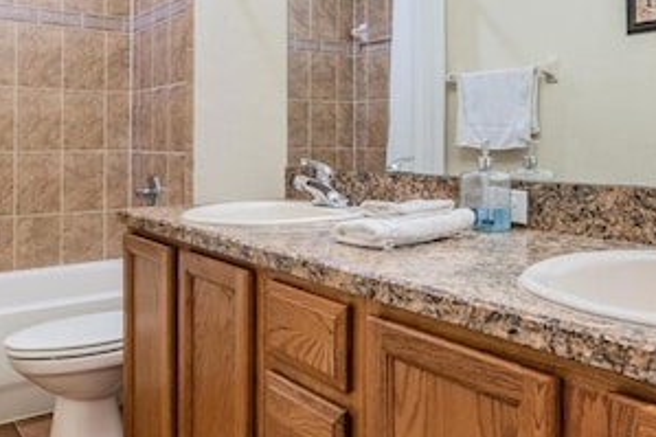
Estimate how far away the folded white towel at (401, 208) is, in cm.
143.2
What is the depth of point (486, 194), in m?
1.446
